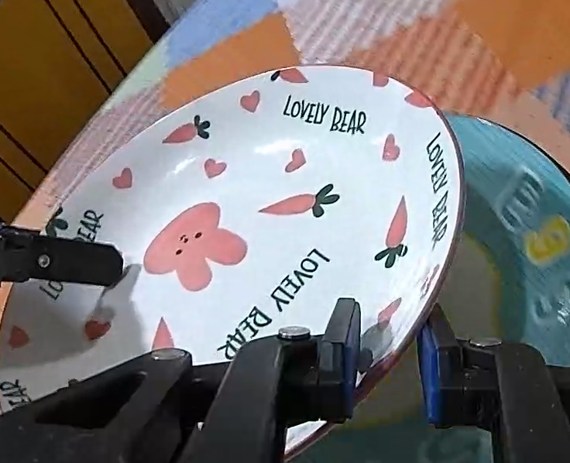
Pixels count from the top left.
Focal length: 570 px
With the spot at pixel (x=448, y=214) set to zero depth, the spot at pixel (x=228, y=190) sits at 3.5 inches.
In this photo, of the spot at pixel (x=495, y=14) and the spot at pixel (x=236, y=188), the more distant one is the spot at pixel (x=495, y=14).
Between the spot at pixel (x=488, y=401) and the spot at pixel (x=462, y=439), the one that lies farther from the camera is the spot at pixel (x=462, y=439).
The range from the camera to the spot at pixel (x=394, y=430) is 8.2 inches.
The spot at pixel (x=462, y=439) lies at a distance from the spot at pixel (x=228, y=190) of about 5.2 inches.
